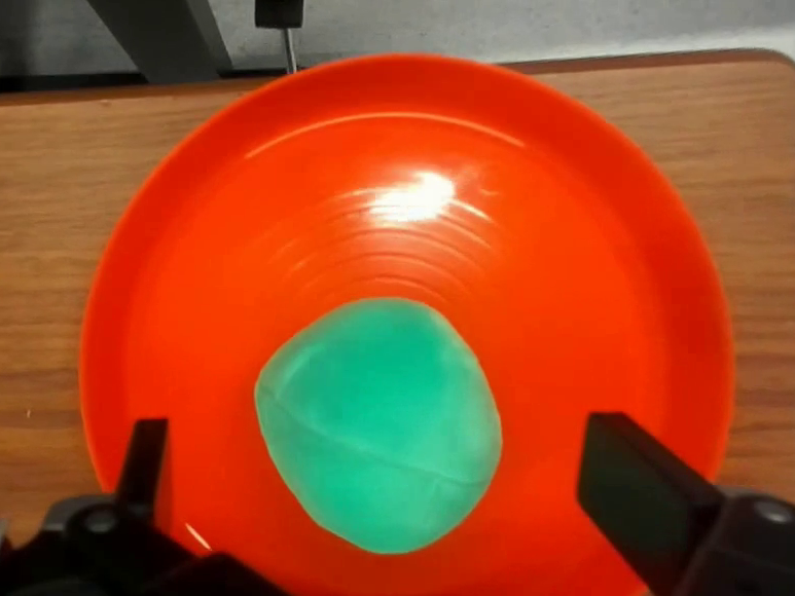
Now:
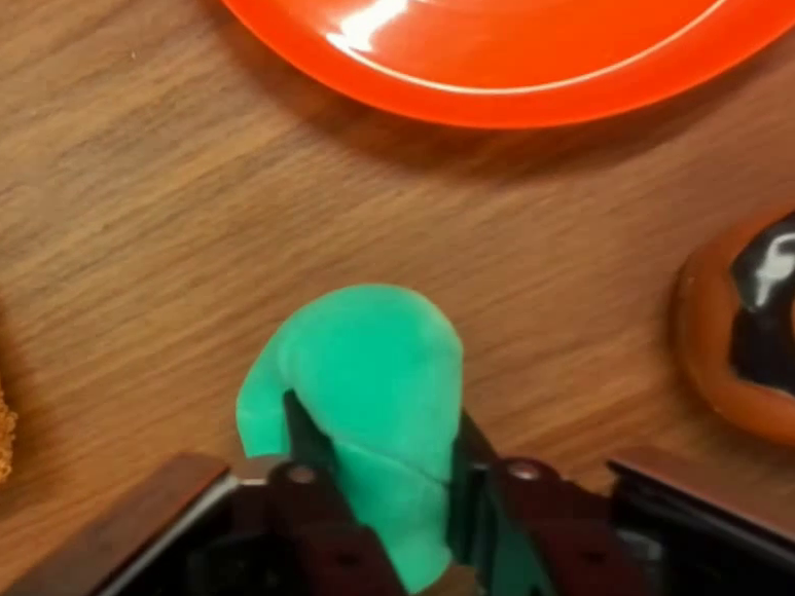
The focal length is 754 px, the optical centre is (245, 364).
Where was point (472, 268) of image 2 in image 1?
out of view
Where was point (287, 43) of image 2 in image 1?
hidden
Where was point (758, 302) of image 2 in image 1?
out of view
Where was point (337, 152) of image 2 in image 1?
hidden
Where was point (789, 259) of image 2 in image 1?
out of view
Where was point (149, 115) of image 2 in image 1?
[23, 465]
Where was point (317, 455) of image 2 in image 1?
moved
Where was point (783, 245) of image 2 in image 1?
out of view
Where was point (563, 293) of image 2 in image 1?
out of view
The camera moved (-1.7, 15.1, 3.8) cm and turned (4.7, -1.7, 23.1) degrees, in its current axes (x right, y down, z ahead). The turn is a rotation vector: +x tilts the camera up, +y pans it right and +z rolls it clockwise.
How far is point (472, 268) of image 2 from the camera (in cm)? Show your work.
Same point in image 1: out of view, so can't triangulate
Estimated depth ≈ 20.3 cm
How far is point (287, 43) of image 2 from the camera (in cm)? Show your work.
Same point in image 1: hidden, so can't triangulate
Estimated depth ≈ 19.2 cm
